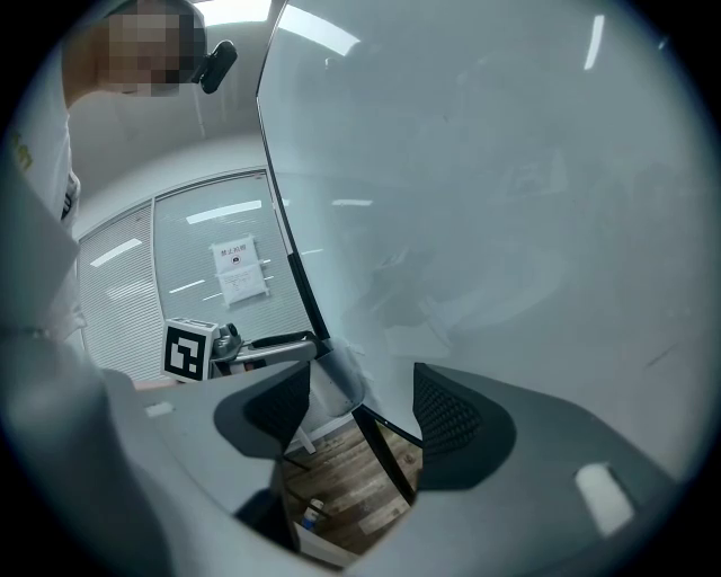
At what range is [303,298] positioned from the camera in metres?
0.308

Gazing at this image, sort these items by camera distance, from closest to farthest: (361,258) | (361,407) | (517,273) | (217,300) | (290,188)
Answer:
(517,273) < (361,258) < (290,188) < (361,407) < (217,300)

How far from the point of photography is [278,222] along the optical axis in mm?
1295

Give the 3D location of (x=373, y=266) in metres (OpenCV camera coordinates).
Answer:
(0.011, -0.016, 0.142)

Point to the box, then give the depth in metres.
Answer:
(339, 378), 0.212 metres

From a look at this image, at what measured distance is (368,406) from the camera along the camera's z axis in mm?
252

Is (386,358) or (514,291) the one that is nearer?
(514,291)

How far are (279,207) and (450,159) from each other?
12.55 inches

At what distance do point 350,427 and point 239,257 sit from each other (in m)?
1.617

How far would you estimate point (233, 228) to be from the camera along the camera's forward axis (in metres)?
1.123

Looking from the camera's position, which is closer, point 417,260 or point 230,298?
point 417,260

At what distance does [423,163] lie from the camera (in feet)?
0.262

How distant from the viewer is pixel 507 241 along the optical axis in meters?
0.061

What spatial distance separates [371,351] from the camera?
18.8 cm

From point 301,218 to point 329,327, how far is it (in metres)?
0.177

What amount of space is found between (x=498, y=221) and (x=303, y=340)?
8.31 inches

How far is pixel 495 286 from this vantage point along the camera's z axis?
0.072 m

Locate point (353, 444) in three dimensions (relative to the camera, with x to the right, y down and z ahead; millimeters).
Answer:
(-55, 1202, 1011)
